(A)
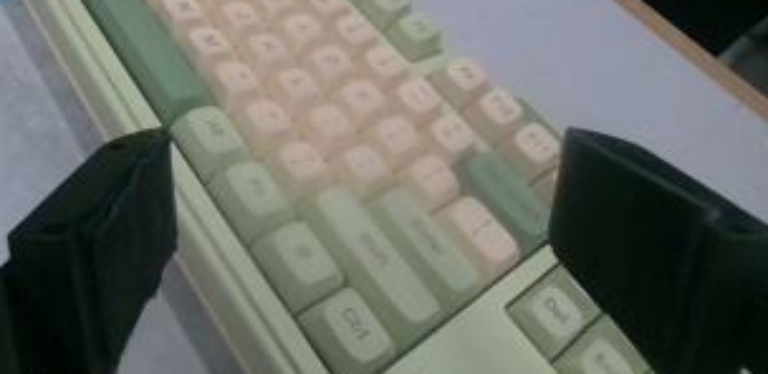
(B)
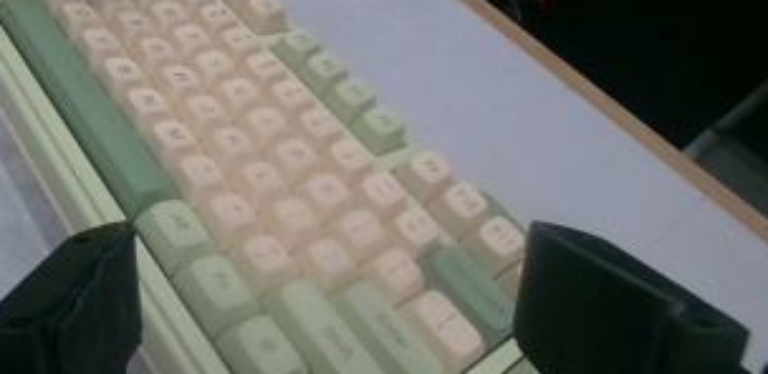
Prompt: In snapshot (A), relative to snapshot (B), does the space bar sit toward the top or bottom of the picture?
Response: top

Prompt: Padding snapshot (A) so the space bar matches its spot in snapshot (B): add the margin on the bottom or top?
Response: top

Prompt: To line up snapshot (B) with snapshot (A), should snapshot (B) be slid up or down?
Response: up

